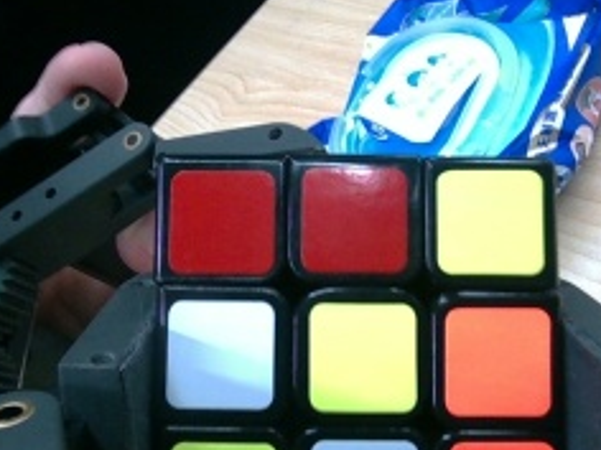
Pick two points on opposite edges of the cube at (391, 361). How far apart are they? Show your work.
Real span: about 5.9 cm
Edge pixels: (159, 361), (561, 361)
Apparent span = 561 - 159 = 402 px
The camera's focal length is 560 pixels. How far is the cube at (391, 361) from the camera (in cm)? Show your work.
Distance = focal length * real span / apparent span = 560 * 5.9 / 402 = 8.2 cm
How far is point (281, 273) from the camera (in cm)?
8.2
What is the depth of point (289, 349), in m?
0.082
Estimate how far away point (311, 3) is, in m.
0.446
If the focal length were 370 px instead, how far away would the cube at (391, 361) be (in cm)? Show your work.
Distance = focal length * real span / apparent span = 370 * 5.9 / 402 = 5.4 cm
